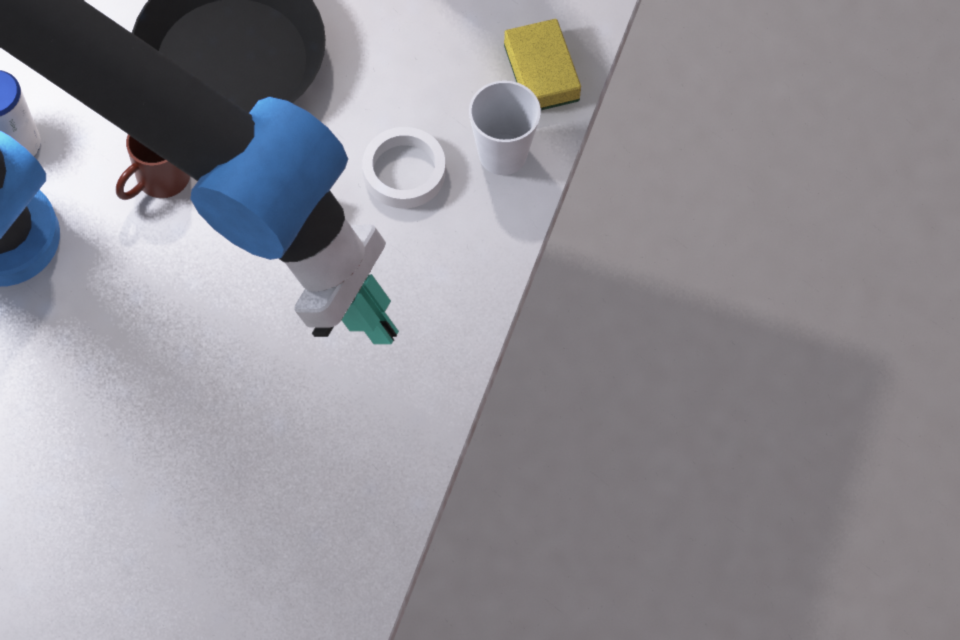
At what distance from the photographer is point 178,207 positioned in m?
2.254

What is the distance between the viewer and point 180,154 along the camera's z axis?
5.440 ft

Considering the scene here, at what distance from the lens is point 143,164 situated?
2189 millimetres

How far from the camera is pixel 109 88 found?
1640mm

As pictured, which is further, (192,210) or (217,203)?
(192,210)

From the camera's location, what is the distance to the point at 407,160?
2.285 metres

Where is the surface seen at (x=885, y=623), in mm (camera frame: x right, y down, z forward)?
(627, 469, 2899)

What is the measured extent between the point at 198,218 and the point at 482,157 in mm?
348

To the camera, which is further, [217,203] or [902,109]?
[902,109]

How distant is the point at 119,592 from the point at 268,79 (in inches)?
26.42

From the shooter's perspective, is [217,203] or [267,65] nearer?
[217,203]

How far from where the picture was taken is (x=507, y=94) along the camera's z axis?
223.4 cm

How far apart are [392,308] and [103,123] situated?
43.8 cm

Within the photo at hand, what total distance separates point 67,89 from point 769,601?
1.628m

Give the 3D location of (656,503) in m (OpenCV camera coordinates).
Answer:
(0.280, 0.291, 2.979)

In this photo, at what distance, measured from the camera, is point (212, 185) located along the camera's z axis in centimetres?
164.1

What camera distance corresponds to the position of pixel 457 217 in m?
2.253
